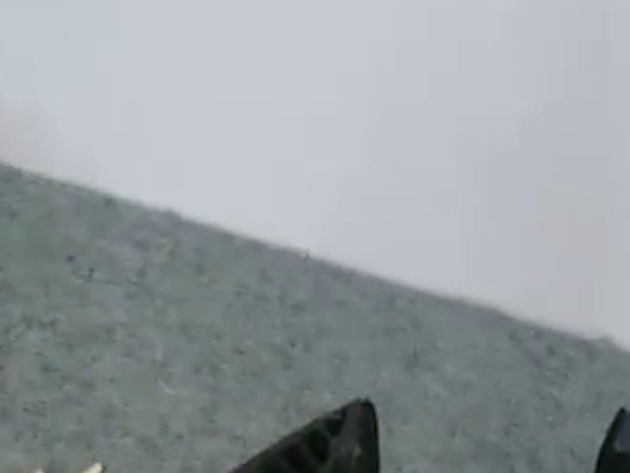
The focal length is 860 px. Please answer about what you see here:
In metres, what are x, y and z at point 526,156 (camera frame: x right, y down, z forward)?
(0.121, -0.046, 0.485)

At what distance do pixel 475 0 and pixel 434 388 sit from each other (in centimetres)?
20.0

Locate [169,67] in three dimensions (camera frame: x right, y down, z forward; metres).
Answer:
(-0.080, -0.094, 0.500)

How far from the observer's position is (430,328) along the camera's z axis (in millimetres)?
475

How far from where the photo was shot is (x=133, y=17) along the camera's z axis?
1.581 ft

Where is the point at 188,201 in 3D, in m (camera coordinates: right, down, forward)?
(-0.081, -0.022, 0.569)

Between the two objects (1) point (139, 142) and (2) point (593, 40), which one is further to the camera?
(1) point (139, 142)

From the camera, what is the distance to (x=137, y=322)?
454 millimetres

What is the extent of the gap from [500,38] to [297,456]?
0.364 m

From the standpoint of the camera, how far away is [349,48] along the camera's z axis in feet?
1.527

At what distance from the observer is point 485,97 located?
0.466m

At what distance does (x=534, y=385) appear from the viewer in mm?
459

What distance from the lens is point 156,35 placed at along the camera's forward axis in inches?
19.14

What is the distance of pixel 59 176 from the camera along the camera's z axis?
22.82 inches

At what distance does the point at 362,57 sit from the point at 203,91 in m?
0.098

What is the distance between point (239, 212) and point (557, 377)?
0.750ft

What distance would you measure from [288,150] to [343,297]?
100 millimetres

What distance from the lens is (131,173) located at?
0.563 metres

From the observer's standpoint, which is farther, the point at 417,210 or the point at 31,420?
the point at 417,210

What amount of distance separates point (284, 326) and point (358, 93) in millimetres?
136
